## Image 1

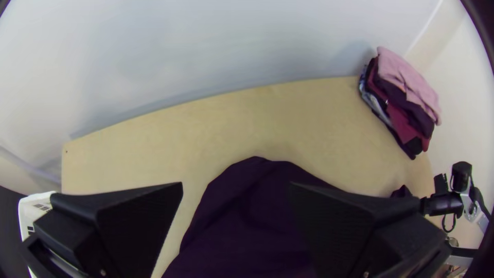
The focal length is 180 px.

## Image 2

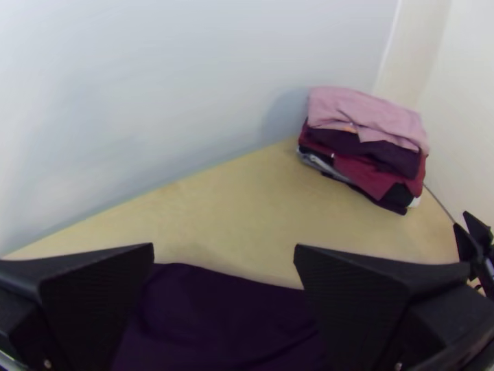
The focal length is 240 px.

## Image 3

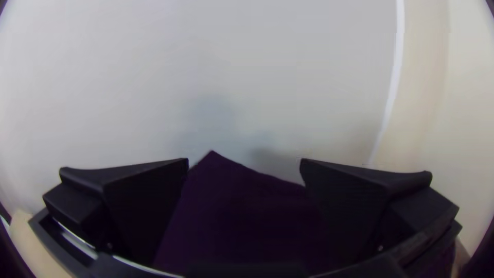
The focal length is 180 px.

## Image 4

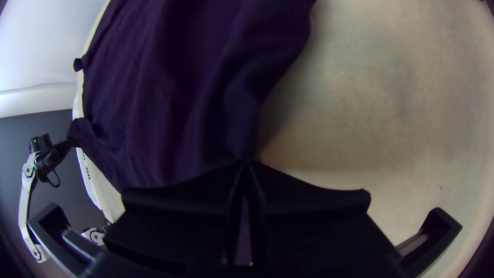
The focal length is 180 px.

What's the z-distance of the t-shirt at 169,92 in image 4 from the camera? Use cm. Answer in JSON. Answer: {"estimate_cm": 12.5}
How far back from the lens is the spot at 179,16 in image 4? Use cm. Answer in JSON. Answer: {"estimate_cm": 11.3}
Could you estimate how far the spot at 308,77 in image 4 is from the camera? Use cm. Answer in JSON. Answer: {"estimate_cm": 9.5}
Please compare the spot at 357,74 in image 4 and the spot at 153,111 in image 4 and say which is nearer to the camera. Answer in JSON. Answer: {"estimate": "spot at 357,74 in image 4"}
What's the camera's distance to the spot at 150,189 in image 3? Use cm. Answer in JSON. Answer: {"estimate_cm": 6.3}
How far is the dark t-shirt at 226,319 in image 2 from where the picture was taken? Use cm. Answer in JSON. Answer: {"estimate_cm": 33.0}
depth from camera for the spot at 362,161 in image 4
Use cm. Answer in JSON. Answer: {"estimate_cm": 8.4}
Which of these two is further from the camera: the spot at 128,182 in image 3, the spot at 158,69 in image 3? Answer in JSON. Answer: {"estimate": "spot at 158,69 in image 3"}
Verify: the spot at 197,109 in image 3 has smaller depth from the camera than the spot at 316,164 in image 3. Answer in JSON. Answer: {"estimate": false}
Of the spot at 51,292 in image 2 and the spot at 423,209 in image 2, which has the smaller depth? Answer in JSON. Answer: {"estimate": "spot at 51,292 in image 2"}
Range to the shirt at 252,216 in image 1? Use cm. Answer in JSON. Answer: {"estimate_cm": 30.5}
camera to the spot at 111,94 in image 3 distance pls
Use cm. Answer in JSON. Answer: {"estimate_cm": 19.2}
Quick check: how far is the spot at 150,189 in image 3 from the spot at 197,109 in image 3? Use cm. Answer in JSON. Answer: {"estimate_cm": 18.7}
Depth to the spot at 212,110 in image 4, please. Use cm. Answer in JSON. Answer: {"estimate_cm": 10.8}
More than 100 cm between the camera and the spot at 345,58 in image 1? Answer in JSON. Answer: {"estimate": false}
